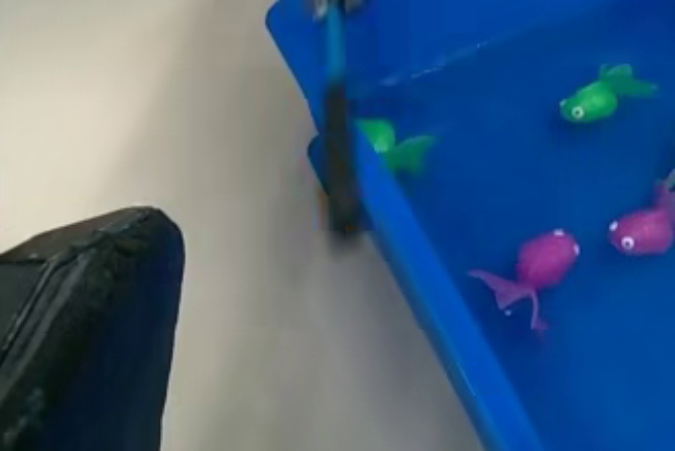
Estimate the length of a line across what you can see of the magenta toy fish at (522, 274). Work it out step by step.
Physical size ~ 2.9 cm
Endpoints: (502, 307), (548, 234)
Apparent size = sqrt((548 - 502)**2 + (307 - 234)**2) = 86 px
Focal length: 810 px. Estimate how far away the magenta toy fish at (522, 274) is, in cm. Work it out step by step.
Depth = focal length * physical size / apparent size = 810 * 2.9 / 86 = 27.3 cm
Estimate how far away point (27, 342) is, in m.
0.062
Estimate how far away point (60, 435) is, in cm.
6.0
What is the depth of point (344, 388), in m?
0.274
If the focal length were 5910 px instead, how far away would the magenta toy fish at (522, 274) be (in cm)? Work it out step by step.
Depth = focal length * physical size / apparent size = 5910 * 2.9 / 86 = 199.3 cm
